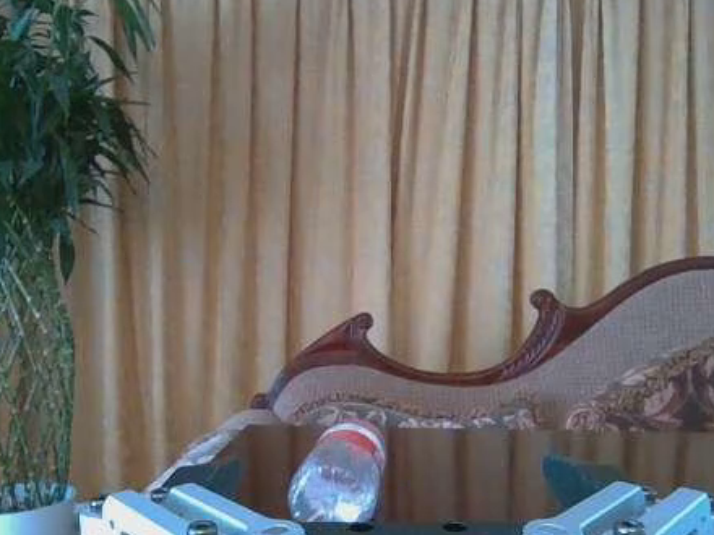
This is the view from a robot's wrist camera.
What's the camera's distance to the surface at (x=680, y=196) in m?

Approx. 2.49 m.

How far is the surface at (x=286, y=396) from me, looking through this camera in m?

Approx. 1.92 m.

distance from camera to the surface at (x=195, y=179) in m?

Approx. 2.55 m.

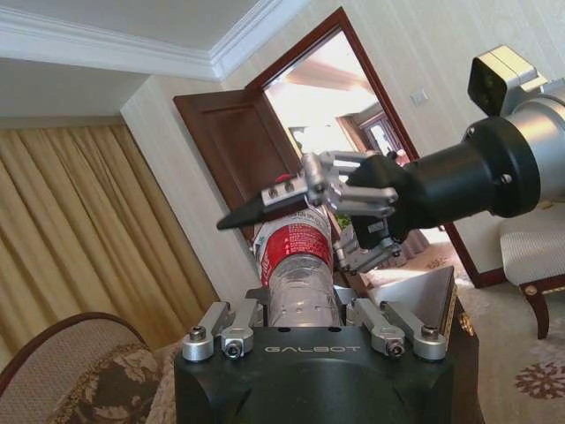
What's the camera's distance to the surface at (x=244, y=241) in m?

Approx. 2.22 m.

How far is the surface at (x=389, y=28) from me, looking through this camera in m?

Approx. 2.19 m.

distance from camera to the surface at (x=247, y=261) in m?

Approx. 2.26 m.

